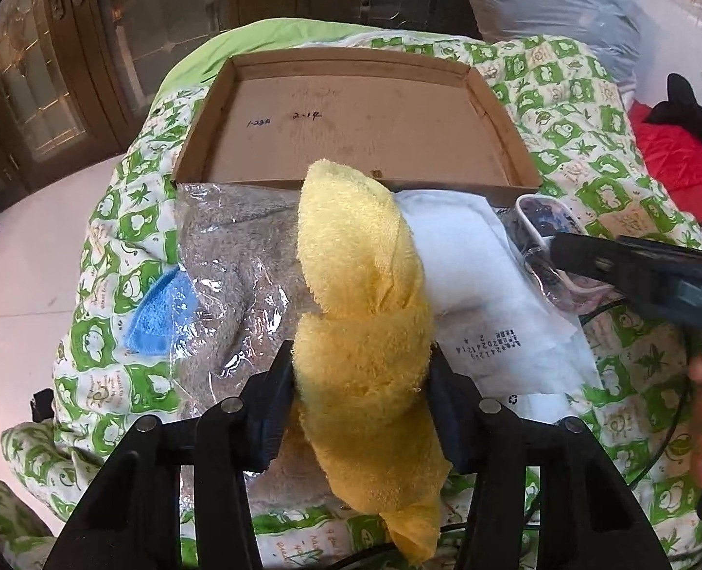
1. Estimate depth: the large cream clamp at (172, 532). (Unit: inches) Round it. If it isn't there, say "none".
none
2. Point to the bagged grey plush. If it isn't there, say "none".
(246, 272)
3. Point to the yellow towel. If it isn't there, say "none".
(363, 301)
